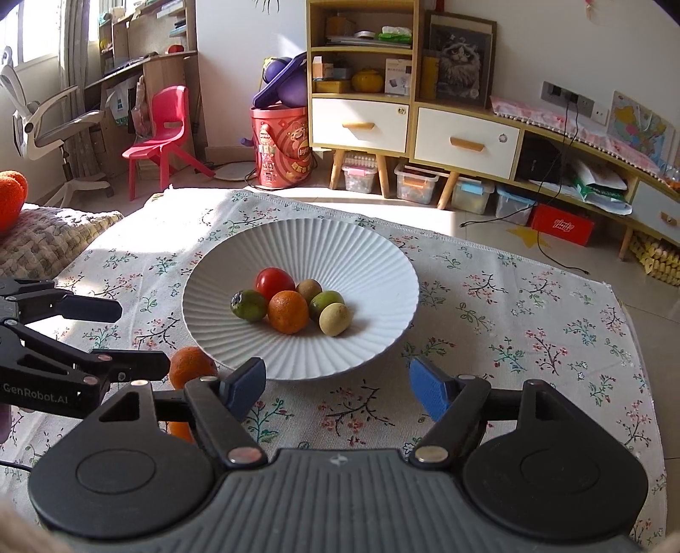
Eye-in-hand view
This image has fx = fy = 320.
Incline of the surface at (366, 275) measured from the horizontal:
27 degrees
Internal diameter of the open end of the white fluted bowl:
19.6 centimetres
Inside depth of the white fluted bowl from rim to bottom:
3.3 centimetres
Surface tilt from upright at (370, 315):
60 degrees
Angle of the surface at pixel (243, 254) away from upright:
62 degrees
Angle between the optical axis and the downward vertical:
50 degrees
